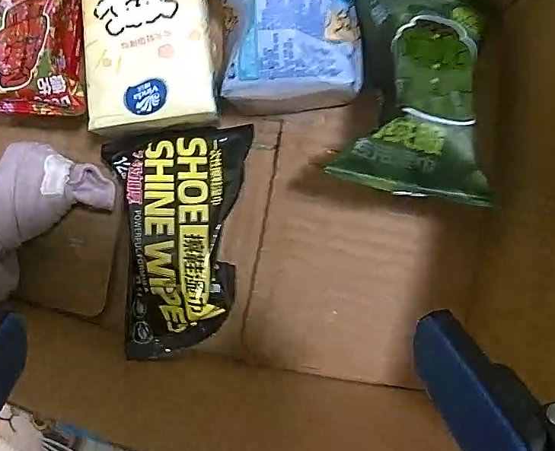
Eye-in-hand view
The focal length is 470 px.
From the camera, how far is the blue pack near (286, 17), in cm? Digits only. 19.6
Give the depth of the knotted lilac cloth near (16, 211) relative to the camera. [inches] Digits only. 8.3
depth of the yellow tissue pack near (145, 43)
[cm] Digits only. 19.8
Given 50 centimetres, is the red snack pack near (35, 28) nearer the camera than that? yes
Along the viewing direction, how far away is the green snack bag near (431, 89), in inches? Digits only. 7.2
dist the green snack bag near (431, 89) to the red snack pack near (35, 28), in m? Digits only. 0.202
